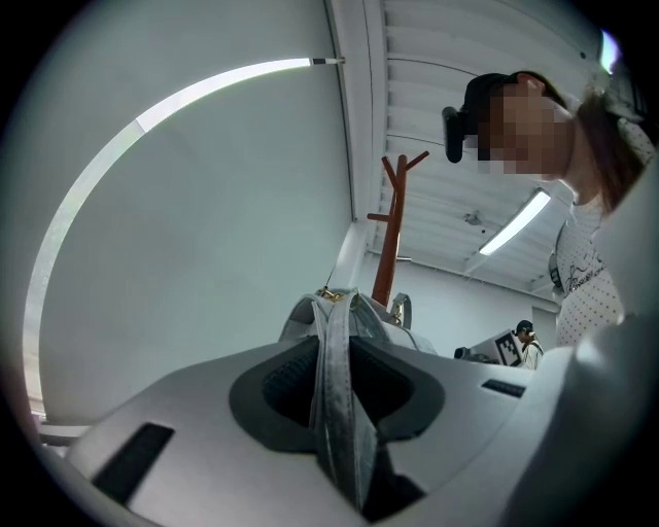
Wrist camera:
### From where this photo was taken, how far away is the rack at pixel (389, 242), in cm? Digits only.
31.4

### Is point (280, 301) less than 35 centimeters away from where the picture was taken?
no

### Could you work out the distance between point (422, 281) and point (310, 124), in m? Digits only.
2.925

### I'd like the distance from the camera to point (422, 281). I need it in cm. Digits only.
266.6

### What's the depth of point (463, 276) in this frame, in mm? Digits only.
2583

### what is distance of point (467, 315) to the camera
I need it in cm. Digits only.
227.0

